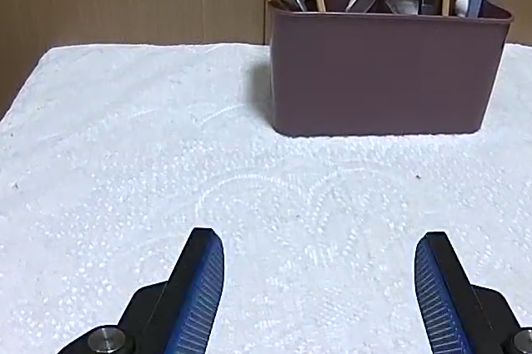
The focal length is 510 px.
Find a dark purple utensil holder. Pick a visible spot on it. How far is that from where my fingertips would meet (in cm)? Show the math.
Where the fingertips would meet: pixel (315, 241), depth ≈ 13.1 cm
Dark purple utensil holder: pixel (344, 72), depth ≈ 37.7 cm
Forward = object depth - fingertip depth = 37.7 - 13.1 = 24.6 cm
Right of the fingertips ≈ 2.1 cm
Down from the fingertips ≈ -6.1 cm
Straight-line distance = sqrt(forward^2 + right^2 + down^2) = sqrt(24.6^2 + 2.1^2 + (-6.1)^2) = 25.4 cm
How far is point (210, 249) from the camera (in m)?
0.11
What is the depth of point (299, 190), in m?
0.35
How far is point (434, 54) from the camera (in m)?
0.38
